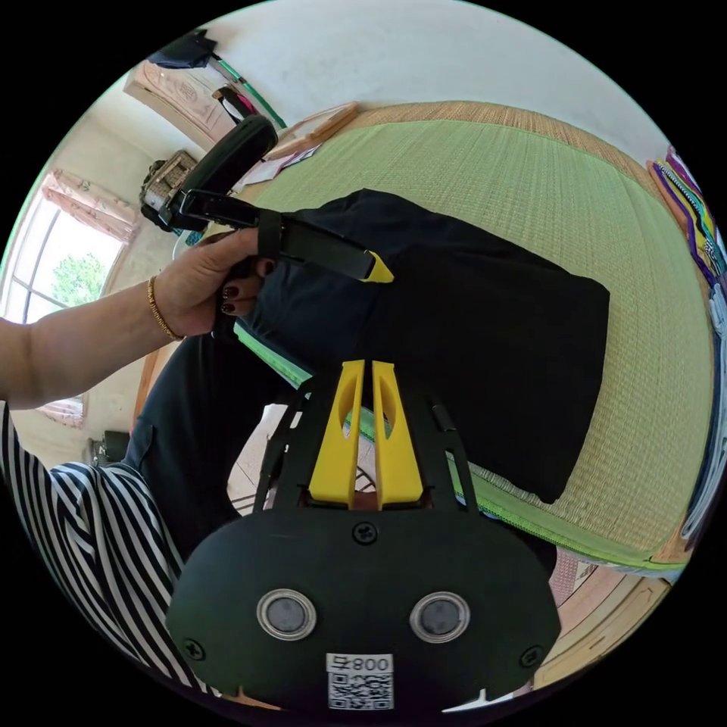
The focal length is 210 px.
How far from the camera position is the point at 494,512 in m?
0.13

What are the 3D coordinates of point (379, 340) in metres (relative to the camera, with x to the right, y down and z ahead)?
(0.013, -0.030, 0.197)

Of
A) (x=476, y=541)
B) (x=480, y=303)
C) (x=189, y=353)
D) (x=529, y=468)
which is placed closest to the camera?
(x=476, y=541)

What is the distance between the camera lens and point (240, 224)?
105mm

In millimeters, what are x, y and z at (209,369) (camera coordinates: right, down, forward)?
(-251, -4, 288)

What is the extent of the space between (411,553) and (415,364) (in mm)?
153

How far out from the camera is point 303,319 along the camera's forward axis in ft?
0.77

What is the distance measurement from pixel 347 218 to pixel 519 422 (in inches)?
12.57

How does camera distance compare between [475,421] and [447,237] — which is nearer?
[475,421]

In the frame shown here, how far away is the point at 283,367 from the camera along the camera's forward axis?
8.94 inches

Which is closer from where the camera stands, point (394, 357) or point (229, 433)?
point (394, 357)

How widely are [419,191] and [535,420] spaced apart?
0.33 m

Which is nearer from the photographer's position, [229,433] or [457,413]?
[457,413]

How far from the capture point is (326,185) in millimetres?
335

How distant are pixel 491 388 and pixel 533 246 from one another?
178 mm

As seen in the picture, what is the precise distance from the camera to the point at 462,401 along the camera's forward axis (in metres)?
0.16

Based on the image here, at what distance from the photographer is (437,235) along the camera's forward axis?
203mm

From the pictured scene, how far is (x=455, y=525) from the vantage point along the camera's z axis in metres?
0.04

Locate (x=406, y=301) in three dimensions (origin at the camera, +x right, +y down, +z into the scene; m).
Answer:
(0.040, -0.068, 0.195)

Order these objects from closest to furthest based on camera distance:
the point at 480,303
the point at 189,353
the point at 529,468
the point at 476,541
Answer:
the point at 476,541 → the point at 529,468 → the point at 480,303 → the point at 189,353

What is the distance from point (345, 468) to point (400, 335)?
146 millimetres

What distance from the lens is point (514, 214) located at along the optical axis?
18.2cm

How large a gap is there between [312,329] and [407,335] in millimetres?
104
